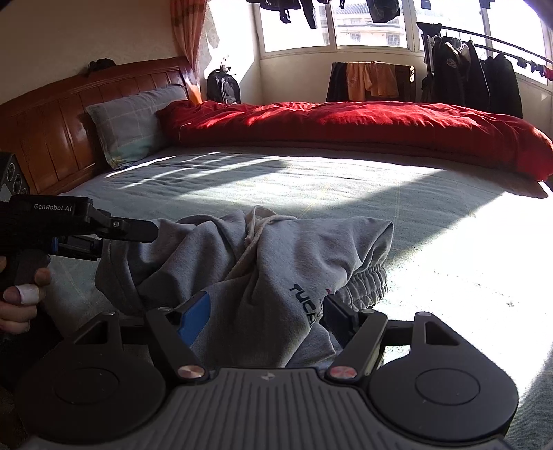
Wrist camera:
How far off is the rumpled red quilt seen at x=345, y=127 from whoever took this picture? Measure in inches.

From the look of it, the rumpled red quilt seen at x=345, y=127 is 29.4 inches from the camera.

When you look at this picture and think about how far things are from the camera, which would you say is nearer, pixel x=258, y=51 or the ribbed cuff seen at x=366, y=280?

Between pixel x=258, y=51 and the ribbed cuff seen at x=366, y=280, the lens is nearest to the ribbed cuff seen at x=366, y=280.

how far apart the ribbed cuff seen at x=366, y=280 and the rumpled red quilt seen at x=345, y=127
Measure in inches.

A straight line from the ribbed cuff seen at x=366, y=280 to the rumpled red quilt seen at x=345, y=127 would be 26.2 inches long.

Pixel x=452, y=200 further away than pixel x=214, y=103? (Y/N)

N.

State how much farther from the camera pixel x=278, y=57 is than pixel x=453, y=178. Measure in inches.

Pixel x=278, y=57 sits deeper in the scene than pixel x=453, y=178, by 64.9 inches.

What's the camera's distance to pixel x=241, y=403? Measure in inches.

Pixel x=241, y=403 appears at a camera distance of 1.8 inches.

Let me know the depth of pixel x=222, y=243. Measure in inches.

The picture puts pixel x=222, y=243 at a depth of 8.6 inches.

